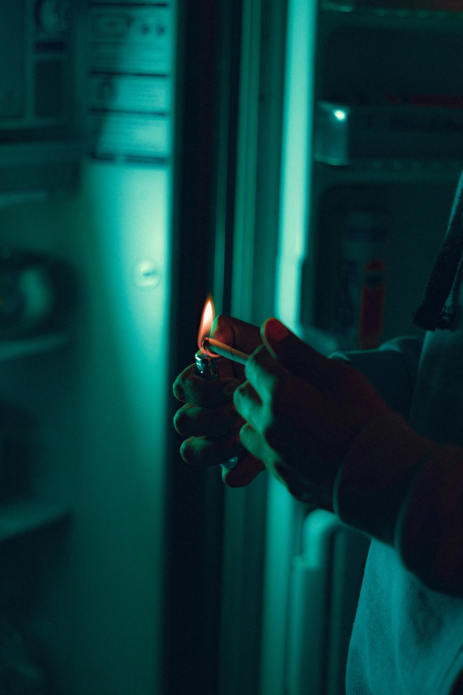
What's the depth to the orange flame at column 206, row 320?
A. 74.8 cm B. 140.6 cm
A
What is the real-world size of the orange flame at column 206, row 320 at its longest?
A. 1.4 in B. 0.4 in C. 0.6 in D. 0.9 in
A
